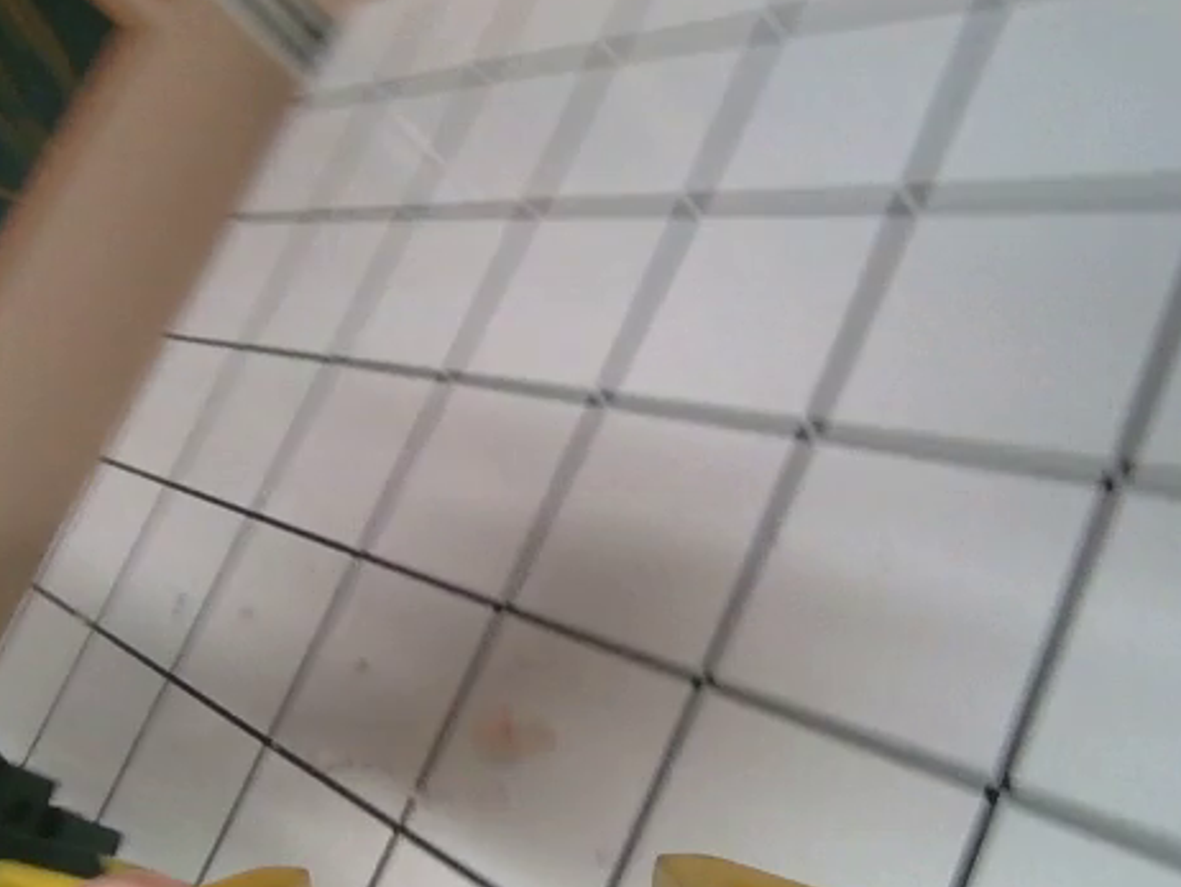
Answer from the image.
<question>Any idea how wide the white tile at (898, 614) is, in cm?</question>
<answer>roughly 9.0 cm</answer>
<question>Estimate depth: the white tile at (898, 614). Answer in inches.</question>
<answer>roughly 12.6 in</answer>
